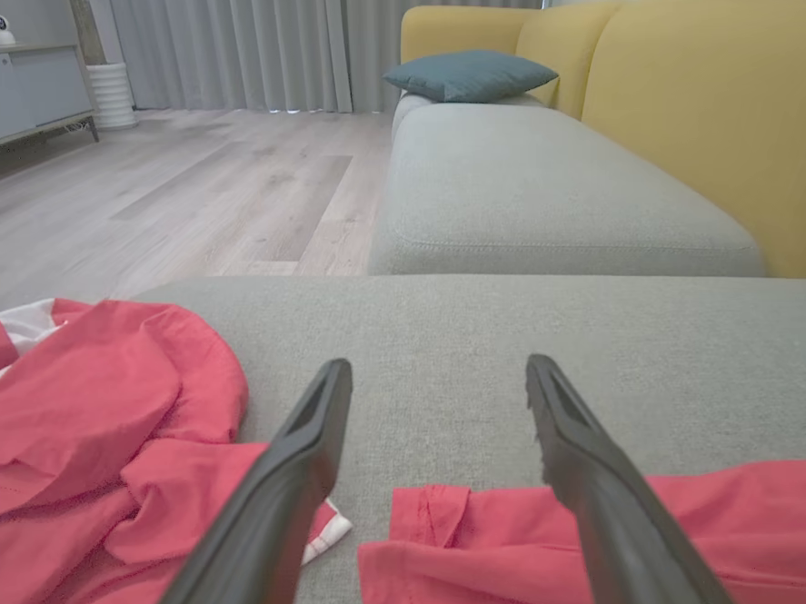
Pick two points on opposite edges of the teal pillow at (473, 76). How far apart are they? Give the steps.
Actual size ≈ 65.4 cm
Edge pixels: (383, 76), (556, 76)
Size in the image = 556 - 383 = 173 px
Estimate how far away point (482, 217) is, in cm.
61.1
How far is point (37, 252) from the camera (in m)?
1.27
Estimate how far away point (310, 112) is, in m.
3.37
